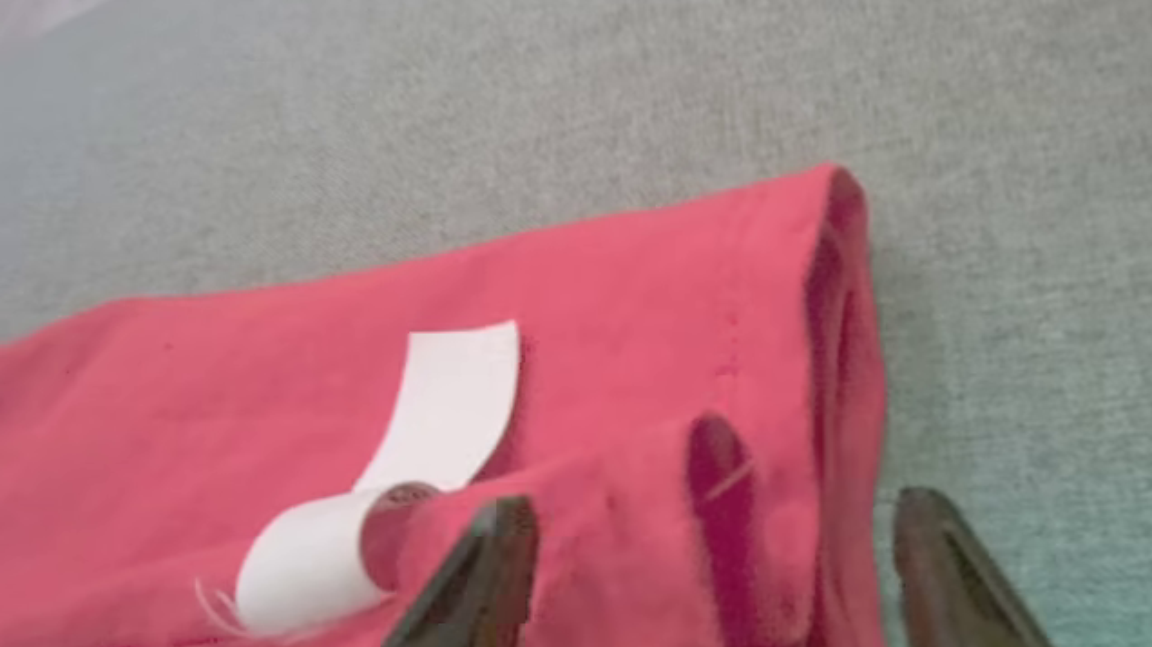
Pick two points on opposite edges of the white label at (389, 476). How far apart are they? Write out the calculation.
Actual size ~ 5.9 cm
Endpoints: (269, 637), (505, 323)
Size in pixels = sqrt((505 - 269)**2 + (637 - 323)**2) = 393 px
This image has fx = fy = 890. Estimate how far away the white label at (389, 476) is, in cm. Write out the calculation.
Distance from the camera = focal length * actual size / size in pixels = 890 * 5.9 / 393 = 13.4 cm
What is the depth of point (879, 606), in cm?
11.9
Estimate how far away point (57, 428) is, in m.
0.178
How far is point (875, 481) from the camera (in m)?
0.128
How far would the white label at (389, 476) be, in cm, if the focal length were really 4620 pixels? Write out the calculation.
Distance from the camera = focal length * actual size / size in pixels = 4620 * 5.9 / 393 = 69.4 cm
